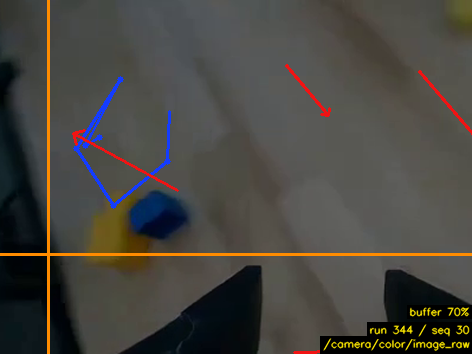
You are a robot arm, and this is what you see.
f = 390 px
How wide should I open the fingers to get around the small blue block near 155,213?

Approx. 4.1 cm

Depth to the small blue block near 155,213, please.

Approx. 28.4 cm

